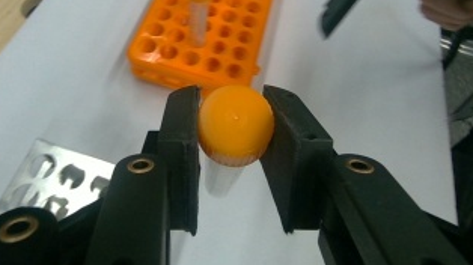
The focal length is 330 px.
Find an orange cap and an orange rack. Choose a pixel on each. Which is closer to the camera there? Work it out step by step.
Orange cap: pixel (234, 113), depth ≈ 8.6 cm
Orange rack: pixel (176, 65), depth ≈ 31.2 cm
Comparison: 8.6 < 31.2
Closer to the camera: orange cap
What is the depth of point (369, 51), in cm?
40.5
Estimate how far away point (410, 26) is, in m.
0.43
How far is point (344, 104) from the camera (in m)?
0.36
